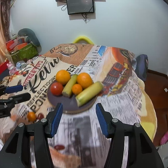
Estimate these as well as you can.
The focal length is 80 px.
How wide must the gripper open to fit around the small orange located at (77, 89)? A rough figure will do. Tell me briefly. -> 4 centimetres, roughly.
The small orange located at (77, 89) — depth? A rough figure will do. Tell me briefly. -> About 27 centimetres from the camera.
